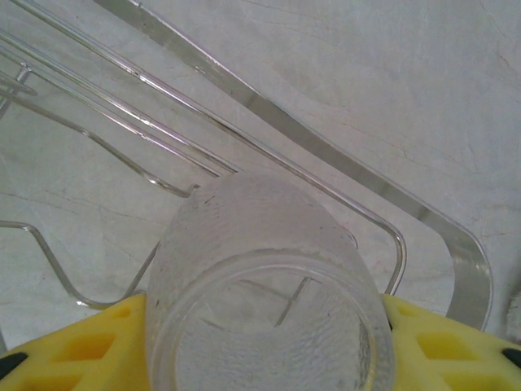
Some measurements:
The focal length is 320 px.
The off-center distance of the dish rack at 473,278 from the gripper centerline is sixteen centimetres right.
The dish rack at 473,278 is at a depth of twenty-three centimetres.
